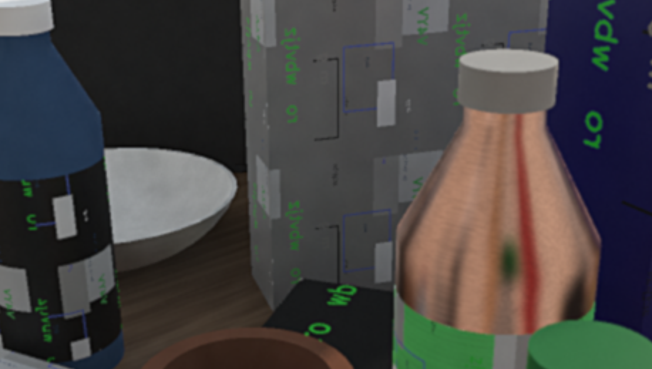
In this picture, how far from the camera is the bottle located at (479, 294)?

298 millimeters

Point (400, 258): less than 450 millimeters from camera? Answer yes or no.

yes

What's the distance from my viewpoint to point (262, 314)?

558 millimeters

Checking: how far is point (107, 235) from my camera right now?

482 millimeters

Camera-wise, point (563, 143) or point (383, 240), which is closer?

point (563, 143)

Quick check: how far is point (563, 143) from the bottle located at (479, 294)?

145 millimeters

